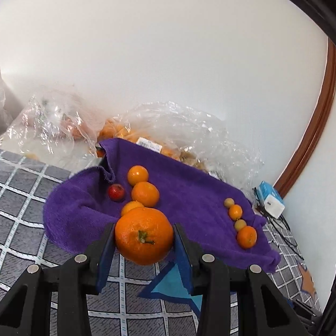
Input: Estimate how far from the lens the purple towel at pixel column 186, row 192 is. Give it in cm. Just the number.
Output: 31.6
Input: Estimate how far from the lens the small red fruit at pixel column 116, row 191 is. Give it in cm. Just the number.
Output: 21.4
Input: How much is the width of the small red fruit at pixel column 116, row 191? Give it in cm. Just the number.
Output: 2.3
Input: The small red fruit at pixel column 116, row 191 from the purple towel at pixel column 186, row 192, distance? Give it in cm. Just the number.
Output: 15.8
